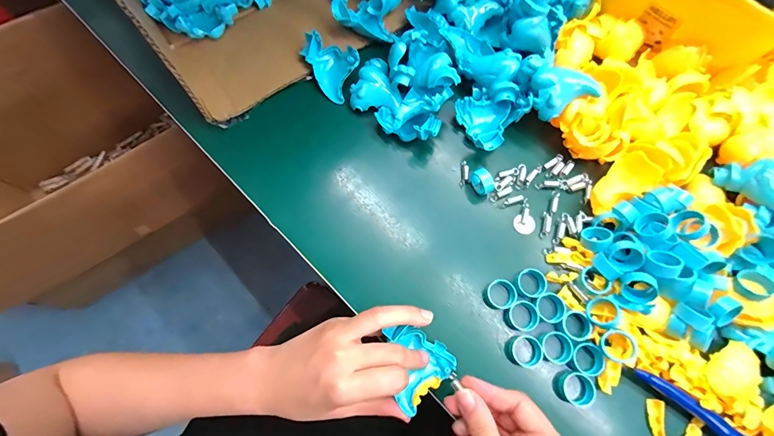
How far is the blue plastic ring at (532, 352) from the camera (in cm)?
29.5
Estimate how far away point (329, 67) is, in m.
0.359
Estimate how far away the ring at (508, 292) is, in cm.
30.9
